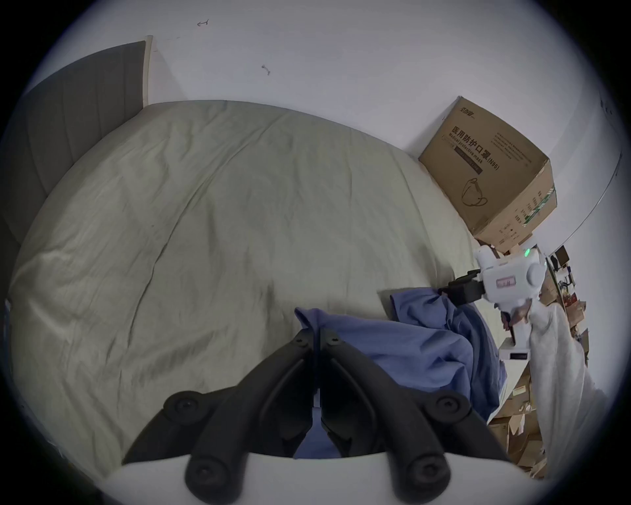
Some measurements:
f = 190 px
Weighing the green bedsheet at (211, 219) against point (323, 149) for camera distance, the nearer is the green bedsheet at (211, 219).
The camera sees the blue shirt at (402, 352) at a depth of 0.195 m.
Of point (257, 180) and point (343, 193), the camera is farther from point (343, 193).
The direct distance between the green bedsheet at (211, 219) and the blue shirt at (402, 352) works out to 0.314 m.
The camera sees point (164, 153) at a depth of 0.286 m.
